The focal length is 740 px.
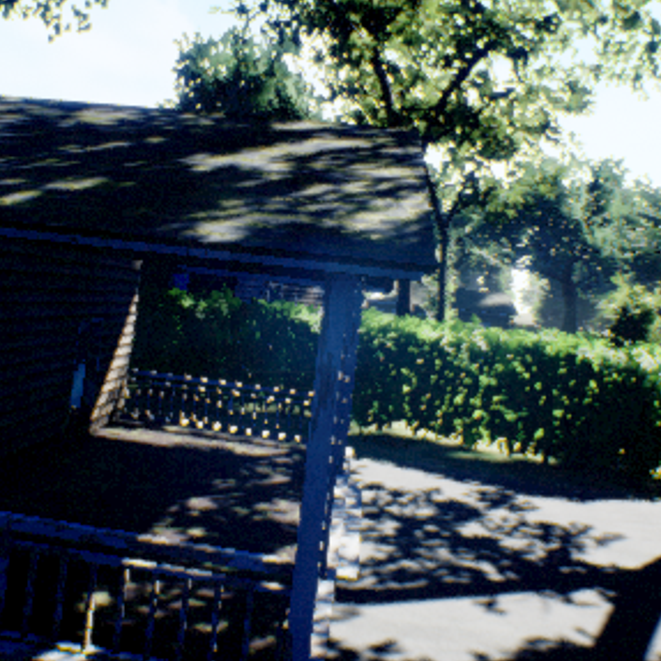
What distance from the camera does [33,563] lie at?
6.13 meters

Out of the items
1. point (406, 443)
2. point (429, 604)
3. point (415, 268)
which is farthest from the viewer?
point (406, 443)

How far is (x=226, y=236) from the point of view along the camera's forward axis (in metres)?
5.41

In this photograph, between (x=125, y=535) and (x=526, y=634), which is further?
(x=526, y=634)

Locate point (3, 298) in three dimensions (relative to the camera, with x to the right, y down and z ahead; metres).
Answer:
(-4.69, -0.48, 10.20)

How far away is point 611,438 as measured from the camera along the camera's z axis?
665 inches

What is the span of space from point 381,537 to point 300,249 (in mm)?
6632

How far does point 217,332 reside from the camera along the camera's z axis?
19724mm

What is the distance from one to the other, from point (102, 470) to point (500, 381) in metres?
9.47

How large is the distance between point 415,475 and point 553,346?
17.5 ft

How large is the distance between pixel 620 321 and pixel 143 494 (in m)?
22.2

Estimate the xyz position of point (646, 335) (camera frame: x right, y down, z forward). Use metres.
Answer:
(11.71, 0.01, 28.89)

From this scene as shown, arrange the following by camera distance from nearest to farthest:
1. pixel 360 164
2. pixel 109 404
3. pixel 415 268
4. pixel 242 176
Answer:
pixel 415 268
pixel 242 176
pixel 360 164
pixel 109 404

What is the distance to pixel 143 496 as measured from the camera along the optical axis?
10824 millimetres

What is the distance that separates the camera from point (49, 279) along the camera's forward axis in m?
11.6

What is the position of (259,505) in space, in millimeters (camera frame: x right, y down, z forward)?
(-1098, 2530, 11168)

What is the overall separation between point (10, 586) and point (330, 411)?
3.95 m

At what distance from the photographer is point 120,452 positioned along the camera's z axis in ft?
43.2

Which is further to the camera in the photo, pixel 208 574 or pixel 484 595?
pixel 484 595

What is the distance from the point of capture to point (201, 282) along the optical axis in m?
26.5

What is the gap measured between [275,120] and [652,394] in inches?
424

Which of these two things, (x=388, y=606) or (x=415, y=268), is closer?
(x=415, y=268)

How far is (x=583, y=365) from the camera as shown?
1690 centimetres
